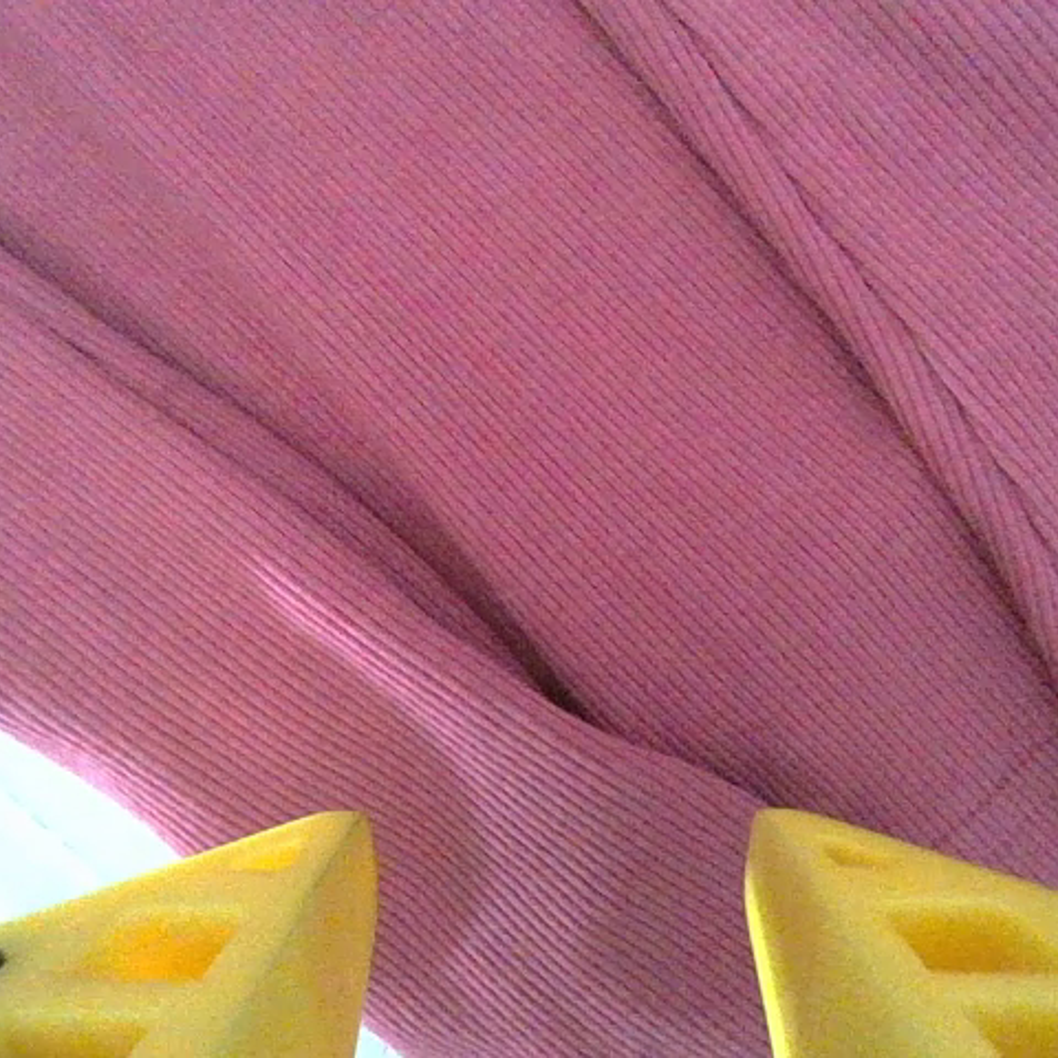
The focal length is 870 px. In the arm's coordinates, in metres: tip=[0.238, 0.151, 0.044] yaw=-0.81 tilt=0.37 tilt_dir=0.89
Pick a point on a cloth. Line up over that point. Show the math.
Cloth: pixel (547, 435)
Where the gripper would land: (566, 776)
Gap right in the image ≈ -0.003 m
Gap up in the image ≈ 0.045 m
Image right, in the arm's axes = (cos(yaw), sin(yaw)) = (cos(-0.81), sin(-0.81)) = (0.689, -0.724)
Image up, in the arm's axes = (-sin(yaw), cos(yaw)) = (0.724, 0.689)
Move = gap right * image right + gap up * image up = -0.003 * (0.689, -0.724) + 0.045 * (0.724, 0.689) = (0.031, 0.033) m
Target = tip + move = (0.238, 0.151) + (0.031, 0.033) = (0.269, 0.184) m
Distance to move = sqrt(0.031^2 + 0.033^2) = 0.045 m
Lined up to begin with (within 0.02 m)? 0.045 >= 0.02, so no
